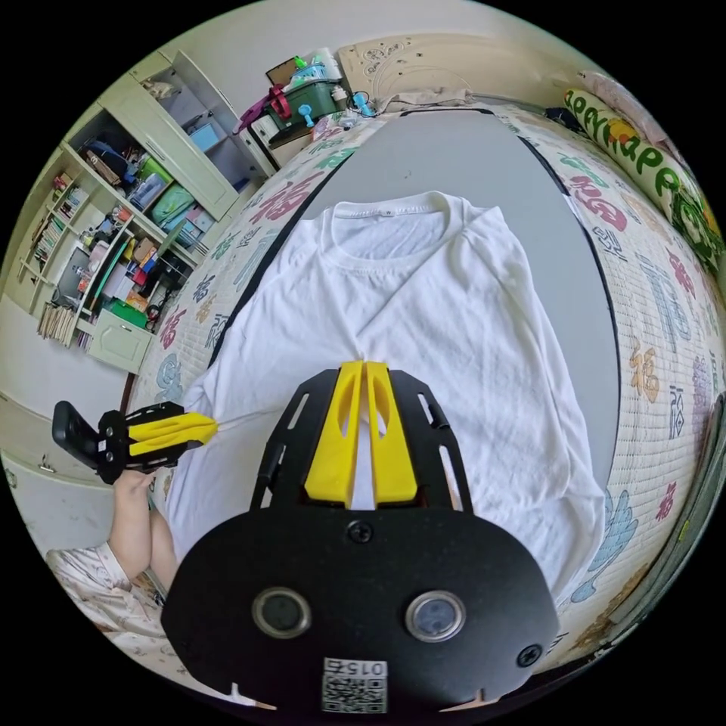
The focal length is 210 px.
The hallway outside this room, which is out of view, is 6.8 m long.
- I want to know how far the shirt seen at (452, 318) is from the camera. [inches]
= 10.4
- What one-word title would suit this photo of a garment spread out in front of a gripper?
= Laundry
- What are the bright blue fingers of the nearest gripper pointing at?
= The nearest gripper's fingers are yellow, not blue, and they point at the white shirt.
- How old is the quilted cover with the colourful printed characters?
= The photo can't show how old the quilted cover is.
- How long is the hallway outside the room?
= 6.8 m long
